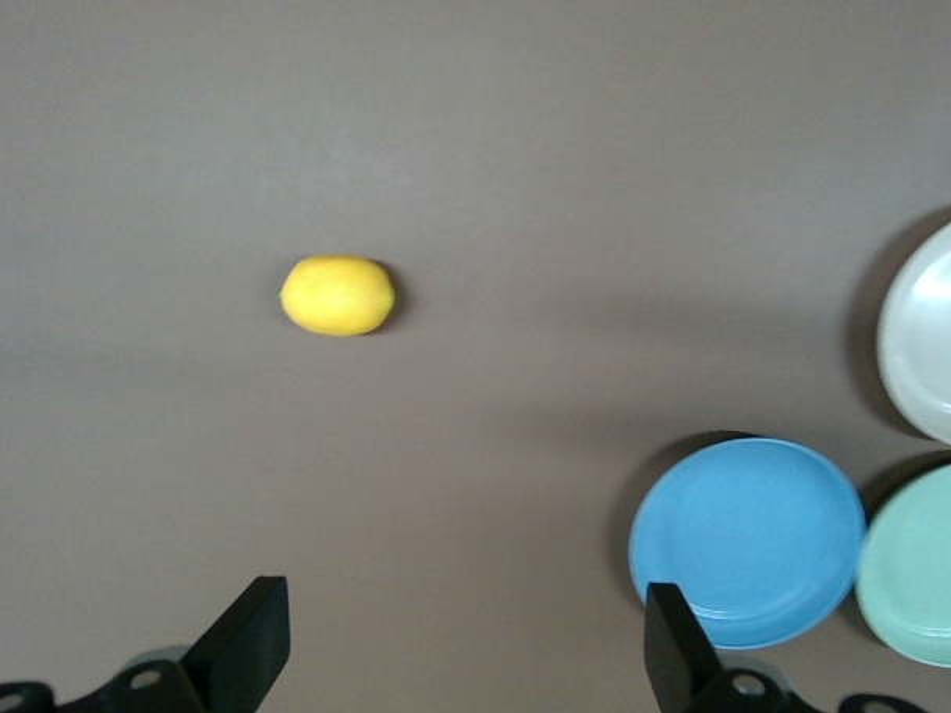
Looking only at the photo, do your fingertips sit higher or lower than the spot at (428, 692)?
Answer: Higher.
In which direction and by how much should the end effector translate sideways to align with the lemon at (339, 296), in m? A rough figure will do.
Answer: Left 0.11 m.
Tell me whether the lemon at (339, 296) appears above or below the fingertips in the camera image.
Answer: Above.
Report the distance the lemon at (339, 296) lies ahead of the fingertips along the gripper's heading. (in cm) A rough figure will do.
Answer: Approximately 30 cm.
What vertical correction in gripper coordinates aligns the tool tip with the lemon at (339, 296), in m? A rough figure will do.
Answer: Up 0.10 m.
